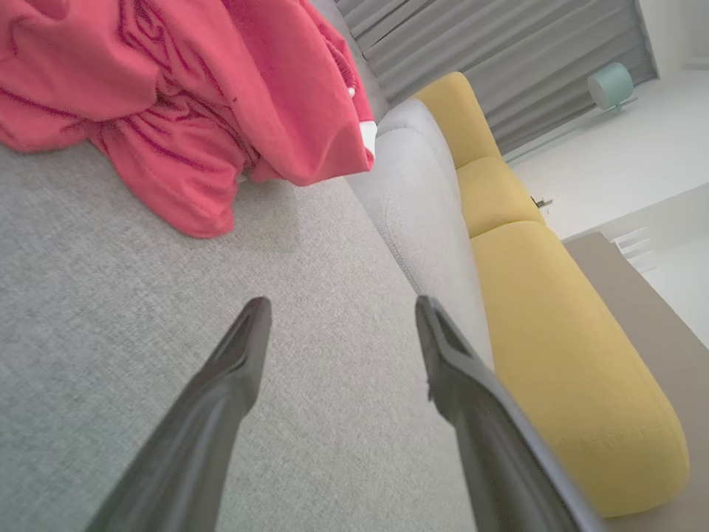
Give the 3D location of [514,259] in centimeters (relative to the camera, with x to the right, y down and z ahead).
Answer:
(61.8, -2.4, 140.8)

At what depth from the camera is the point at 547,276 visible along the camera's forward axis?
4.002 feet

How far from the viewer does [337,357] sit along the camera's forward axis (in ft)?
0.787

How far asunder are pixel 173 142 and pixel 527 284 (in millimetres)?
1269

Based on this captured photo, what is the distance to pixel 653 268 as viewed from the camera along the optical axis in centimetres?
178.2

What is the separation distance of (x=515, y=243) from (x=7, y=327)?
160.9cm

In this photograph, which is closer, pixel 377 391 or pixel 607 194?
pixel 377 391

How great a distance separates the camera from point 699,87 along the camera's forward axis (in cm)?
260.7

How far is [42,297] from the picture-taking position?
11.7 cm

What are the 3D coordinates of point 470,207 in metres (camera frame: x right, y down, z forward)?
(0.637, -0.321, 2.004)

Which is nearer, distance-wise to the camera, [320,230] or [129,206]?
[129,206]

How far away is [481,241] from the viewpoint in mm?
1663

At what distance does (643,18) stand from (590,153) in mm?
1466

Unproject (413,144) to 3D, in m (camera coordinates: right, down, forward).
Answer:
(0.205, -0.423, 1.277)

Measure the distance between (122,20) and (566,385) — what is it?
99.4 cm

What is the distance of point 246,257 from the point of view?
20.5 cm

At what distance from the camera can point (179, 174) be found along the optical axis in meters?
0.160

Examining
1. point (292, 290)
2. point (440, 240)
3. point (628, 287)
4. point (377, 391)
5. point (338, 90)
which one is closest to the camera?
point (338, 90)

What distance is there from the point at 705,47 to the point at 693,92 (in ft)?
2.415

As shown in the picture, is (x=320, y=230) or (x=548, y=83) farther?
(x=548, y=83)

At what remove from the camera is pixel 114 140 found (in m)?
0.153

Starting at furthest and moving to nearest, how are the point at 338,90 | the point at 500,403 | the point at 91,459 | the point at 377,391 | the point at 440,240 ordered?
the point at 440,240, the point at 377,391, the point at 338,90, the point at 91,459, the point at 500,403
